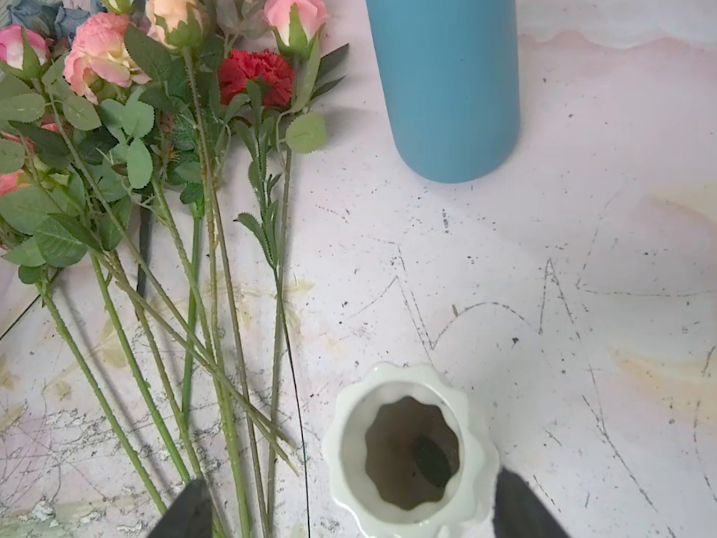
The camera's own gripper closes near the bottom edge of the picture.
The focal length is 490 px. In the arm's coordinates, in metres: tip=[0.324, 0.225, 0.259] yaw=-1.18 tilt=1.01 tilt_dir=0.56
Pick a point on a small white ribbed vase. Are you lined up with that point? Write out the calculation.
Small white ribbed vase: pixel (410, 528)
Going straight down, the gripper lands at: (403, 512)
Error right in the image ≈ 0.002 m
Error up in the image ≈ -0.004 m
Image right, in the arm's axes = (cos(yaw), sin(yaw)) = (cos(-1.18), sin(-1.18)) = (0.381, -0.925)
Image up, in the arm's axes = (-sin(yaw), cos(yaw)) = (0.925, 0.381)
Move = error right · image right + error up · image up = 0.002 · (0.381, -0.925) + (-0.004) · (0.925, 0.381) = (-0.003, -0.003) m
New position = tip + move = (0.324, 0.225) + (-0.003, -0.003) = (0.321, 0.222) m
Distance to move = √((-0.003)² + (-0.003)²) = 0.004 m
Lined up (within 0.02 m)? 0.004 < 0.02, so yes
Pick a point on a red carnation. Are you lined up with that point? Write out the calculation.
Red carnation: pixel (256, 73)
Going straight down, the gripper lands at: (403, 512)
Error right in the image ≈ -0.129 m
Error up in the image ≈ 0.311 m
Image right, in the arm's axes = (cos(yaw), sin(yaw)) = (cos(-1.18), sin(-1.18)) = (0.381, -0.925)
Image up, in the arm's axes = (-sin(yaw), cos(yaw)) = (0.925, 0.381)
Move = error right · image right + error up · image up = -0.129 · (0.381, -0.925) + 0.311 · (0.925, 0.381) = (0.239, 0.238) m
New position = tip + move = (0.324, 0.225) + (0.239, 0.238) = (0.563, 0.463) m
Distance to move = √(0.239² + 0.238²) = 0.337 m
Lined up (within 0.02 m)? 0.337 ≥ 0.02, so no
